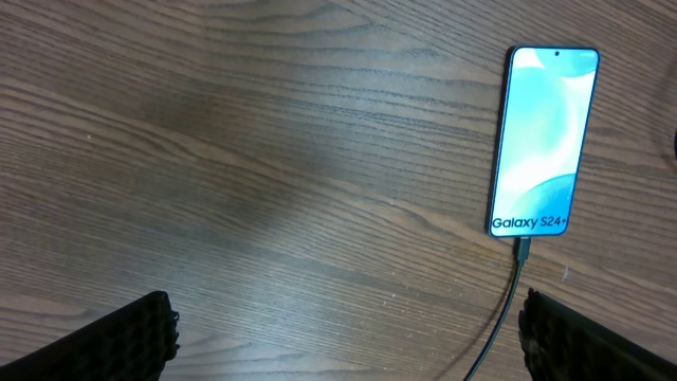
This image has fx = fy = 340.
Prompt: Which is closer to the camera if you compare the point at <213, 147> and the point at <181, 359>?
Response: The point at <213, 147>

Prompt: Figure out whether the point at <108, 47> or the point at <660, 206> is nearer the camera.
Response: The point at <108, 47>

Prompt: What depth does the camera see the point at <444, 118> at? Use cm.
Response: About 27.6 centimeters

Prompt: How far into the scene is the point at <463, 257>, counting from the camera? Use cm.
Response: About 31.1 centimeters

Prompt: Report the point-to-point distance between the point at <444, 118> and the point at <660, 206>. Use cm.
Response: About 24.0 centimeters

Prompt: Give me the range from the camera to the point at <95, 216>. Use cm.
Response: About 26.0 centimeters

